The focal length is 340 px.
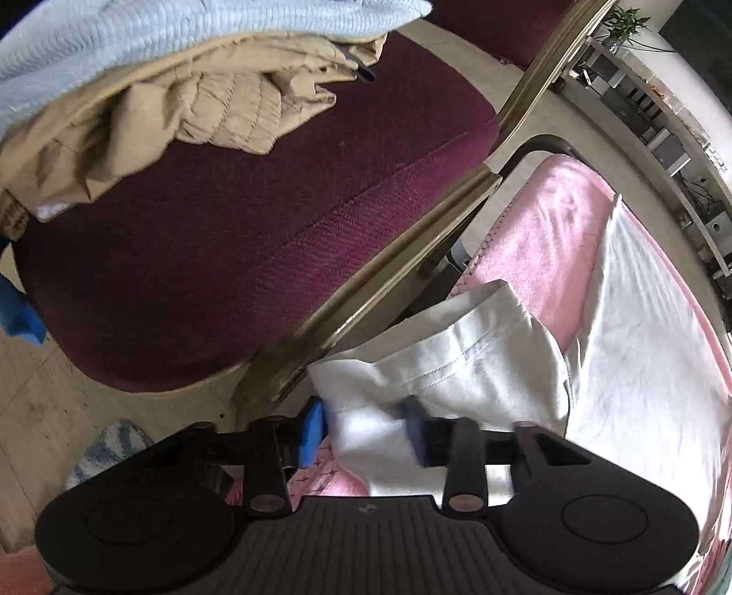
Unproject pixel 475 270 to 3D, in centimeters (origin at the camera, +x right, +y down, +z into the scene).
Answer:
(7.3, -3.6, 22.6)

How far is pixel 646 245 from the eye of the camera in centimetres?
34.4

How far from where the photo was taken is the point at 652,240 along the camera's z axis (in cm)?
35.1

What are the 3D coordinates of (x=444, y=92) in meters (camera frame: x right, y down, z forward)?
(0.061, -0.186, 0.225)

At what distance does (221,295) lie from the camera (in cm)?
12.1

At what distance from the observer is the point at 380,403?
0.541 feet

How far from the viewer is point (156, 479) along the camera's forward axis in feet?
0.197

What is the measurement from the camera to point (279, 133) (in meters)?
0.145

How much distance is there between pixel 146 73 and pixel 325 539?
5.94 inches

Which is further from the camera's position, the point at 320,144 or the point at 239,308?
the point at 320,144

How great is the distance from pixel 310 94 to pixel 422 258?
0.381 feet

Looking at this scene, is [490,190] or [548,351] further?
[490,190]

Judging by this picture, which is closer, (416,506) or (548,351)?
(416,506)

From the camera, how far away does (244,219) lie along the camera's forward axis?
130 mm

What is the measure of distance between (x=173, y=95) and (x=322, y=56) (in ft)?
0.239

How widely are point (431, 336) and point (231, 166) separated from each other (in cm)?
14.0

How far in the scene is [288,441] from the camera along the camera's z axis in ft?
0.319

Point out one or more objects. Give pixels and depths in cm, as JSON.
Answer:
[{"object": "fuzzy pink blanket", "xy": [548, 219], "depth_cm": 27.9}]
